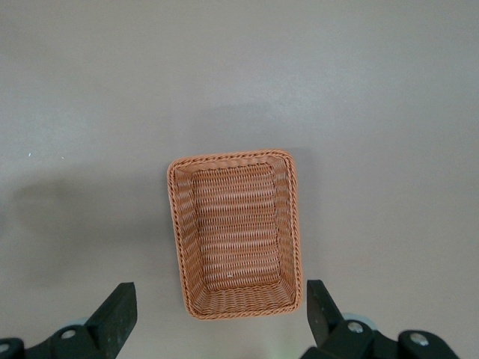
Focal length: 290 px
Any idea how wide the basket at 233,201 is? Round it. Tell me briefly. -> roughly 24 cm
